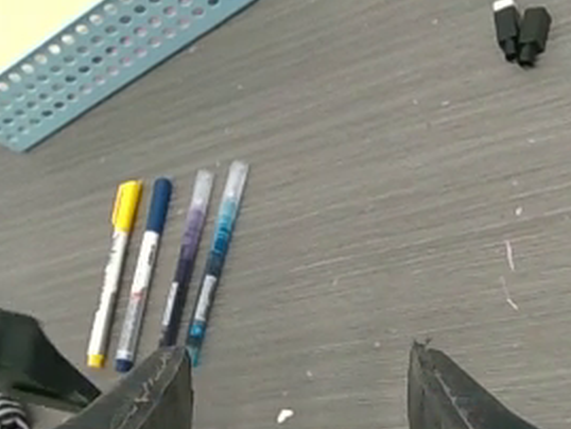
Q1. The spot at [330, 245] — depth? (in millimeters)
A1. about 498 millimeters

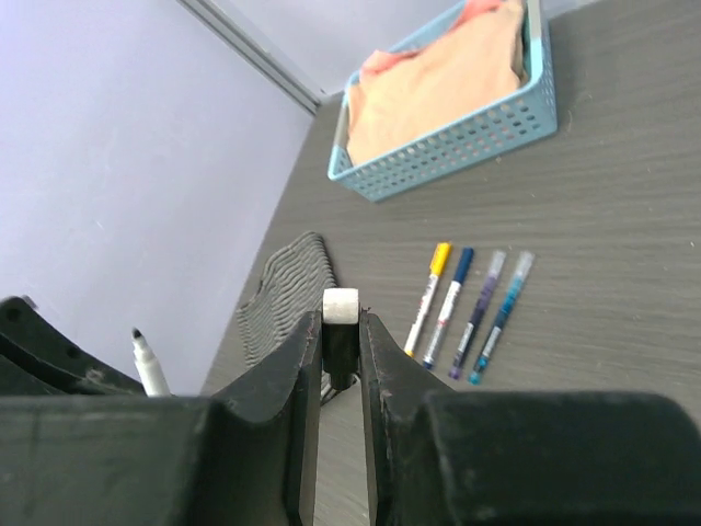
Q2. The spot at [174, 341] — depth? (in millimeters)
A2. about 784 millimeters

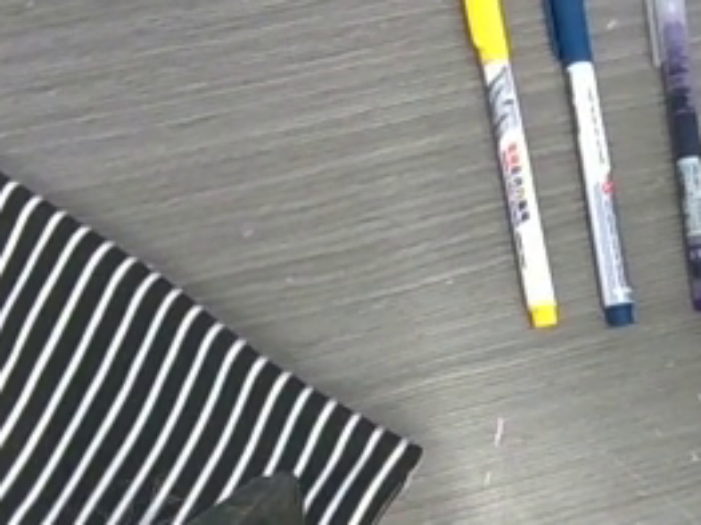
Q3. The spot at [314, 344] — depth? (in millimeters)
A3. about 384 millimeters

